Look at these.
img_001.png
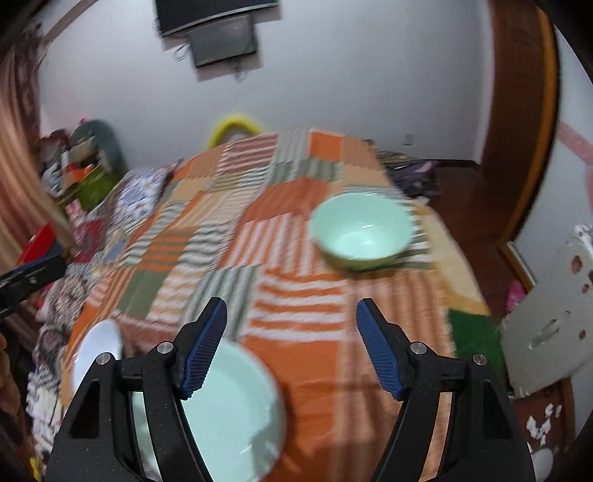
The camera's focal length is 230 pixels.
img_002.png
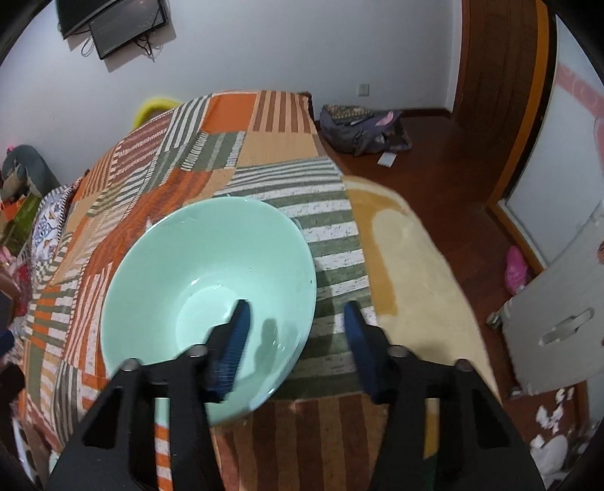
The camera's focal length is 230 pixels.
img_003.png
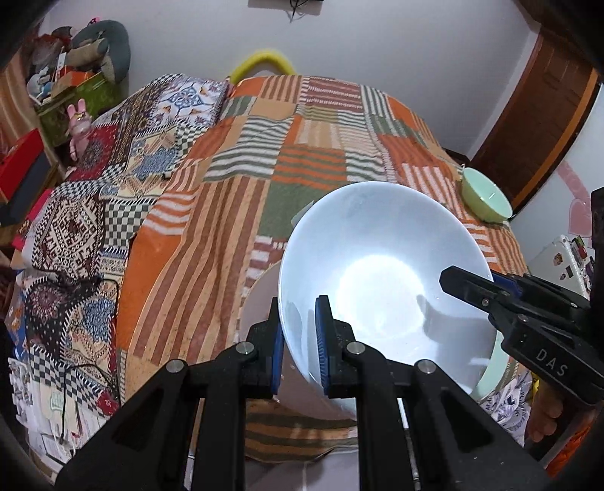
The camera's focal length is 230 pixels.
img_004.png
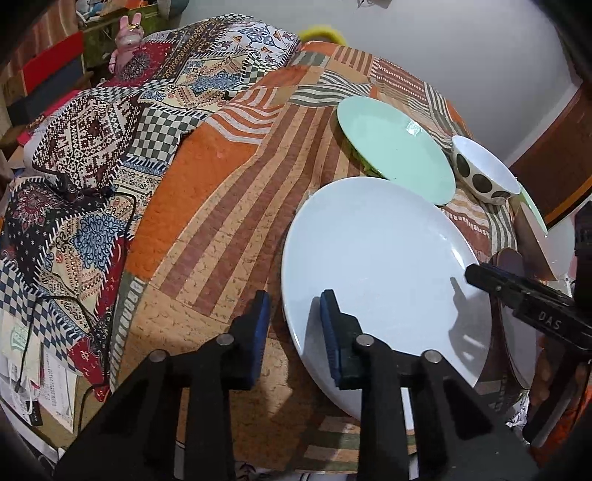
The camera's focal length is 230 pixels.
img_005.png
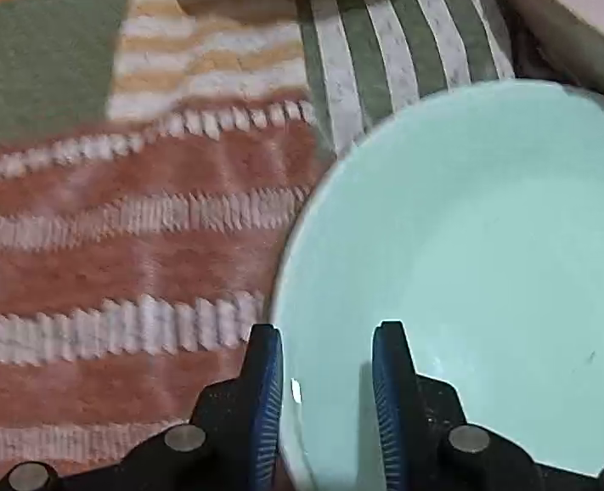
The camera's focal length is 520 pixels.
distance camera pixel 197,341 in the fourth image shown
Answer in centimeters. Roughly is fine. about 11 centimeters
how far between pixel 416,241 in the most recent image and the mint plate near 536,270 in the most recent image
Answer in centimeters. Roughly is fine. about 4 centimeters
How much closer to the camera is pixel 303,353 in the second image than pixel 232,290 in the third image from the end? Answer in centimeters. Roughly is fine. 10 centimeters
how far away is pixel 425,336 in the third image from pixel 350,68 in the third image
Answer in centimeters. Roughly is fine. about 162 centimeters
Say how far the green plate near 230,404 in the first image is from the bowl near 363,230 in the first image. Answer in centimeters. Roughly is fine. about 31 centimeters
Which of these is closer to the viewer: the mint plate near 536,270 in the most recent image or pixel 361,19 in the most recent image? the mint plate near 536,270 in the most recent image
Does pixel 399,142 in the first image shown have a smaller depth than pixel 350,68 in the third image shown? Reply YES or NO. NO
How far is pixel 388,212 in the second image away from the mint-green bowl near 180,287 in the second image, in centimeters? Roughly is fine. about 20 centimeters
